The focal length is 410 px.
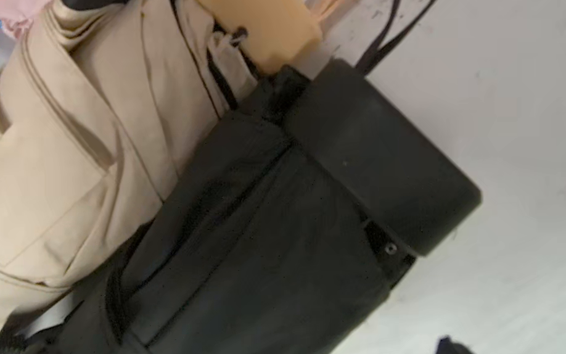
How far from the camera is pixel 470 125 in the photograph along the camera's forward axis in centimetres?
14.6

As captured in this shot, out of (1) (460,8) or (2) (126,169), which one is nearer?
(2) (126,169)

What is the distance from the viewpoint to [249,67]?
0.122 metres

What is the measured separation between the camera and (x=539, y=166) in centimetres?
14.3

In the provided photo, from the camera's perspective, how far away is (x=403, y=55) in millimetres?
148

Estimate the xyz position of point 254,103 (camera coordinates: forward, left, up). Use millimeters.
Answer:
(118, 8, 20)

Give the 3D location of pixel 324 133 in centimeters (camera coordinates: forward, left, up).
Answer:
(10.9, -1.0, 1.1)

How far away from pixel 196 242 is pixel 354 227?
44 mm

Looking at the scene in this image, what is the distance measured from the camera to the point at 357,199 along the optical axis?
108 millimetres

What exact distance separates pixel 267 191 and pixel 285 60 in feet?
0.125

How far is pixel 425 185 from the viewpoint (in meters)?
0.106

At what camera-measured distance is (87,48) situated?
11.3 cm

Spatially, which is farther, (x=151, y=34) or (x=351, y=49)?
(x=351, y=49)

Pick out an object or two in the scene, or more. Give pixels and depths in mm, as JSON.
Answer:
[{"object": "loose black umbrella", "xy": [258, 209], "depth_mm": 114}, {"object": "cream umbrella", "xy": [45, 178], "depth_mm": 117}]

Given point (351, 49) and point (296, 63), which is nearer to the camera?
point (296, 63)

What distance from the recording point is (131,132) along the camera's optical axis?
0.388 feet

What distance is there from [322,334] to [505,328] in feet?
0.221

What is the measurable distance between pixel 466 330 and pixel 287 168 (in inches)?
3.43
